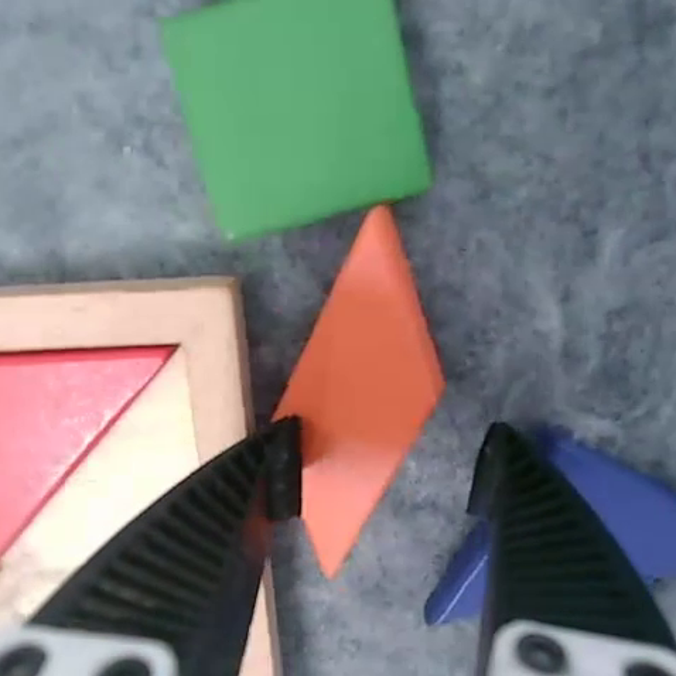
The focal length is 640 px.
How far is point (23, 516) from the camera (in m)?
0.12
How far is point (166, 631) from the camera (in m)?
0.08
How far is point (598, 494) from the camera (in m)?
0.12
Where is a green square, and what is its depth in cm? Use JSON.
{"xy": [300, 112], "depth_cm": 9.9}
